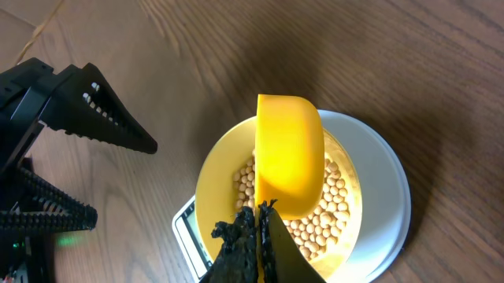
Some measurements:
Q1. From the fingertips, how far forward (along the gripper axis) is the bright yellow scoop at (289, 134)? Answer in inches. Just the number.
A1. 1.4

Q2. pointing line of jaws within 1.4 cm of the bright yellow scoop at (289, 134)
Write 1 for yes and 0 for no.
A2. 0

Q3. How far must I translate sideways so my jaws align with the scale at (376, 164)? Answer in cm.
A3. right by 9.1

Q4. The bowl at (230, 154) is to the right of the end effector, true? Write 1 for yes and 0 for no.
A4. 0

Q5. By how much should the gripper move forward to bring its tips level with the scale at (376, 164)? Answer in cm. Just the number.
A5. 8.8

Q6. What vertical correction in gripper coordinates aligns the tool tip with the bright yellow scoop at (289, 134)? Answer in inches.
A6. up by 1.0

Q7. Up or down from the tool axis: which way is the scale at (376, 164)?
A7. down

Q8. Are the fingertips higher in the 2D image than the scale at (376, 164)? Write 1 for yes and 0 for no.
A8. 0

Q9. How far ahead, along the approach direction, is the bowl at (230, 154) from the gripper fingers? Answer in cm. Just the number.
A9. 10.9

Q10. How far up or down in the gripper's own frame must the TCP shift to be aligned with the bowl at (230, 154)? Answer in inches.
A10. down by 1.0

